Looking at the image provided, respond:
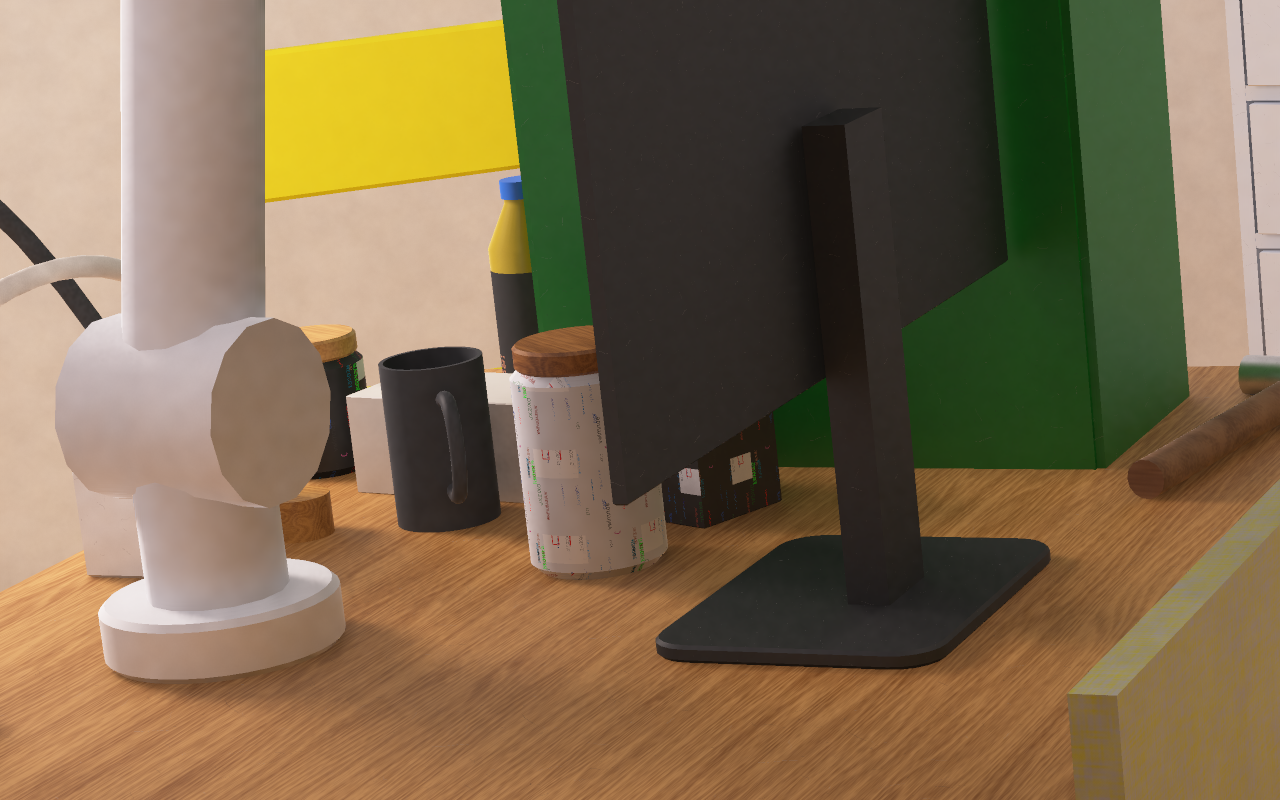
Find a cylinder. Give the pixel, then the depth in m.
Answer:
(307, 515), 2.266 m

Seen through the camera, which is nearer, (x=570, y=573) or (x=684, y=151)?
(x=684, y=151)

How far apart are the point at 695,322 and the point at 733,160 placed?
97 mm

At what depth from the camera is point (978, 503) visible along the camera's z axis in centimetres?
218.6

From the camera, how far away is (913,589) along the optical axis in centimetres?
198.2

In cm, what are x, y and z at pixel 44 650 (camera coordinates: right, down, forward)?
(-35.2, 14.8, 208.6)

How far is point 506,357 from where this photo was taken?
2606 millimetres

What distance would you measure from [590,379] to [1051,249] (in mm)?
326

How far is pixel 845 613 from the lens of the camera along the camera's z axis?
6.397 feet

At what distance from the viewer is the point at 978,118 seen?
85.10 inches

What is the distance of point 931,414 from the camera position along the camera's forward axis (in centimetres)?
227.4

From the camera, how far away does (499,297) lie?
102.18 inches

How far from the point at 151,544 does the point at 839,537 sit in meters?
0.41

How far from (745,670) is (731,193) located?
26.3 centimetres

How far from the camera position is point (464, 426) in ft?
7.37

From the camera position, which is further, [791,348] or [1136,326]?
[1136,326]

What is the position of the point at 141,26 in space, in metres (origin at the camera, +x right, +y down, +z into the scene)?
(-0.279, -0.209, 1.974)

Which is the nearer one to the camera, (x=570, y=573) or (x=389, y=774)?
(x=389, y=774)

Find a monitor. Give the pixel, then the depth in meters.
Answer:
(786, 278), 1.892 meters
